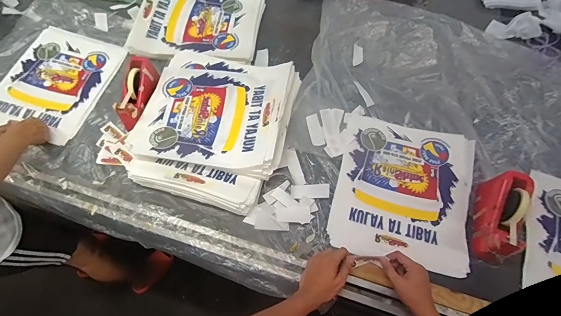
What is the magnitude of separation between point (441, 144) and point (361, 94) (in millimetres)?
262

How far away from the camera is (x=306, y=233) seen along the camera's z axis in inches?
29.79

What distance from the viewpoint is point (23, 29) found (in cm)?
106.6

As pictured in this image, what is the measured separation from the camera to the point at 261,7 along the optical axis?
43.63 inches

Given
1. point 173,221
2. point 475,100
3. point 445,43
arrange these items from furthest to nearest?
1. point 445,43
2. point 475,100
3. point 173,221

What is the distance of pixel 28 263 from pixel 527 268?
4.380 feet

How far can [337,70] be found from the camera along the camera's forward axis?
96.3cm

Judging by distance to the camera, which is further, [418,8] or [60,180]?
[418,8]

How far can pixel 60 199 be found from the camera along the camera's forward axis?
0.78 meters

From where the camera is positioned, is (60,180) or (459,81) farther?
(459,81)

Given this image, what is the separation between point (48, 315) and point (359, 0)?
1.96 m

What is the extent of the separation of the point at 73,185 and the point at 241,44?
0.64 m

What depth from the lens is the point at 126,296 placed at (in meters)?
1.42

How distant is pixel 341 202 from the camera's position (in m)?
0.79

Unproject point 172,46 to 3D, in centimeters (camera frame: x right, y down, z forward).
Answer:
(-35.1, -36.1, 99.3)

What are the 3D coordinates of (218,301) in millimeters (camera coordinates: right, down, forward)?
(-300, 687, 1466)

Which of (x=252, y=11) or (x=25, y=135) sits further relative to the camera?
(x=252, y=11)

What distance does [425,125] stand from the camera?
870 millimetres

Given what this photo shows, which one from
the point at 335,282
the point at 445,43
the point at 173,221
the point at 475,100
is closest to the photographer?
the point at 335,282

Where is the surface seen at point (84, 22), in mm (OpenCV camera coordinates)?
(-671, -465, 1047)

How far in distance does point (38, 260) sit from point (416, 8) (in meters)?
1.50

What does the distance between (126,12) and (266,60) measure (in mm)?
574

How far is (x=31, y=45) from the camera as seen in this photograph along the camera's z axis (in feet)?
3.38
